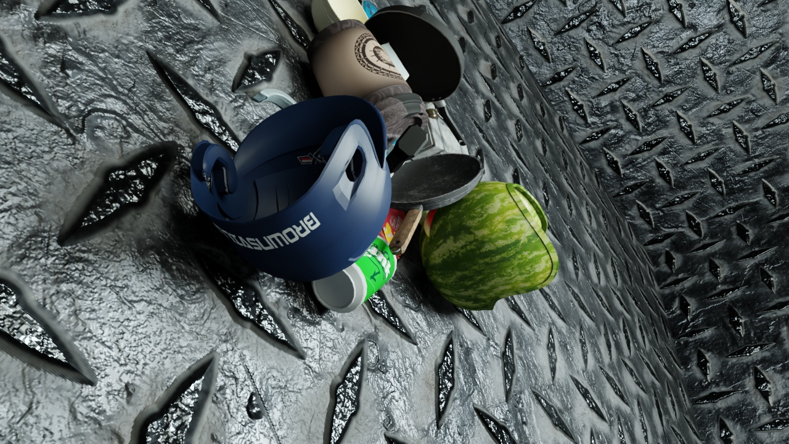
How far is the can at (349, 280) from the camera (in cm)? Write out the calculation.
Opposite edges: (321, 304), (395, 255)
True size ~ 13.4 cm
Apparent size = sqrt((395 - 321)**2 + (304 - 255)**2) = 89 px
Focal length ~ 570 px
Distance from the camera = focal length * true size / apparent size = 570 * 13.4 / 89 = 85.8 cm
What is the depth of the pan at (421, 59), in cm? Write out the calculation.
Opposite edges: (388, 6), (452, 94)
True size ~ 22.8 cm
Apparent size = sqrt((452 - 388)**2 + (94 - 6)**2) = 109 px
Distance from the camera = focal length * true size / apparent size = 570 * 22.8 / 109 = 119.2 cm
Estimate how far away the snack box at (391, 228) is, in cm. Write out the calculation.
Opposite edges: (402, 211), (386, 244)
True size ~ 6.9 cm
Apparent size = sqrt((402 - 386)**2 + (244 - 211)**2) = 37 px
Distance from the camera = focal length * true size / apparent size = 570 * 6.9 / 37 = 106.3 cm
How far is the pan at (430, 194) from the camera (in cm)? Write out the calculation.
Opposite edges: (389, 247), (482, 161)
True size ~ 22.0 cm
Apparent size = sqrt((482 - 389)**2 + (247 - 161)**2) = 127 px
Distance from the camera = focal length * true size / apparent size = 570 * 22.0 / 127 = 98.7 cm
